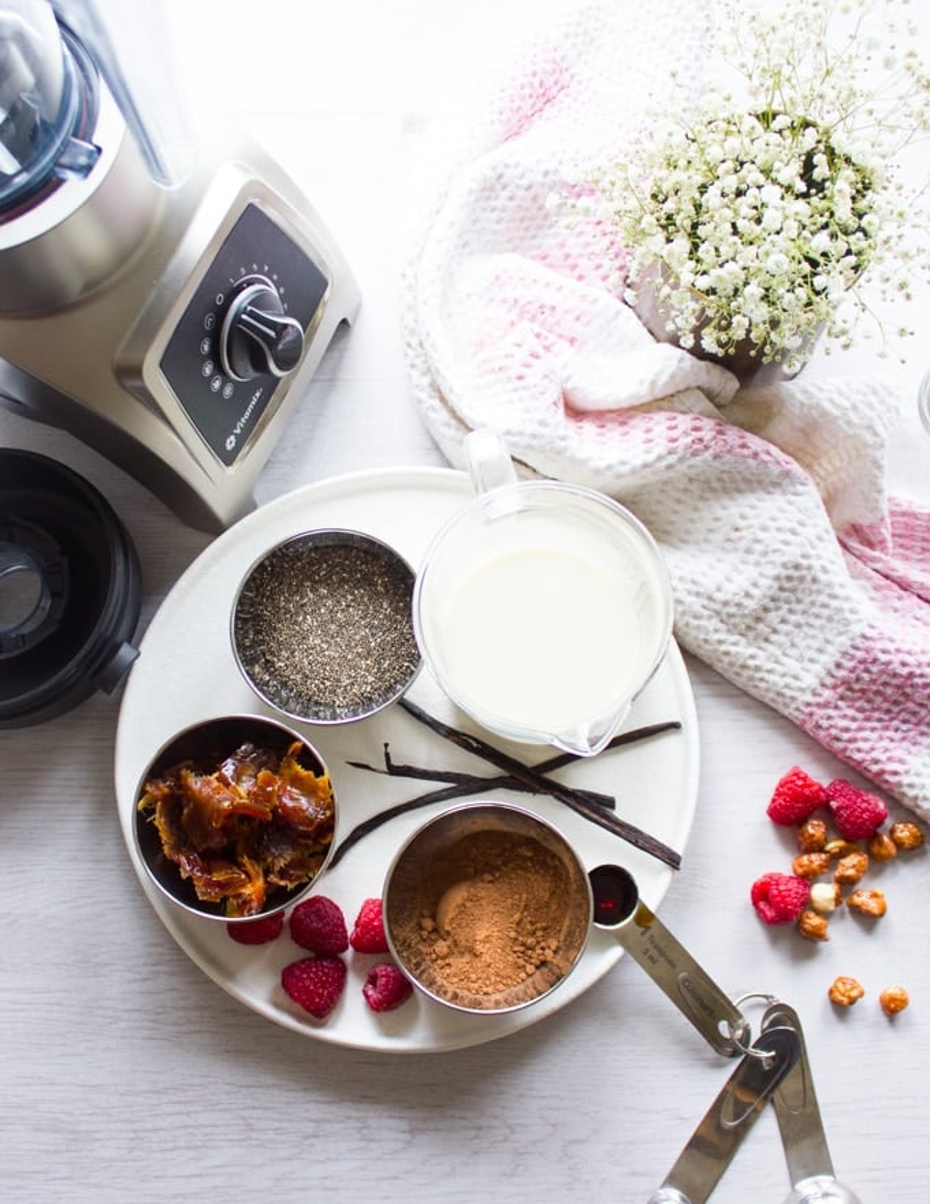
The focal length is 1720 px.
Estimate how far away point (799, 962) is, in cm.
70.3
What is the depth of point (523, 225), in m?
0.722
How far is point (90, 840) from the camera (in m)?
0.710
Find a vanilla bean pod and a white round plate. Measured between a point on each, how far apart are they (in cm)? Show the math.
Vanilla bean pod: pixel (483, 784), depth ≈ 69.4 cm
White round plate: pixel (357, 764), depth ≈ 69.5 cm
Gap in the image plane ≈ 5.2 cm
Depth gap = 69.5 - 69.4 = 0.1 cm
Distance = √(gap in the image plane² + depth gap²) = √(5.2² + 0.1²) = 5.2 cm
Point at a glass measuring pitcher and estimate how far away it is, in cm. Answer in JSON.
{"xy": [542, 608], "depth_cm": 67.9}
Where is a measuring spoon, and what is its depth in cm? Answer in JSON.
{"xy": [666, 961], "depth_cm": 67.1}
